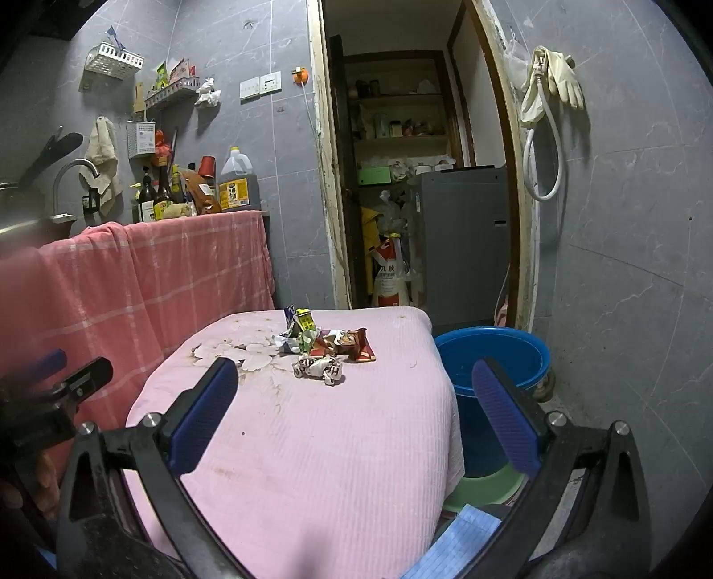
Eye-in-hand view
Distance of the spot at x=407, y=196 from the lens? (in mm)
1580 millimeters.
The spot at x=534, y=161 — depth? (in mm)
737 millimeters.
Is the spot at x=378, y=189 less than 4600 millimeters from the camera?
Yes.
What's the camera's distance to the spot at x=198, y=432? (in mm)
70 millimeters.
Please tell me the depth of the spot at x=229, y=123 as seen from the camera. (in mm)
843 millimeters.
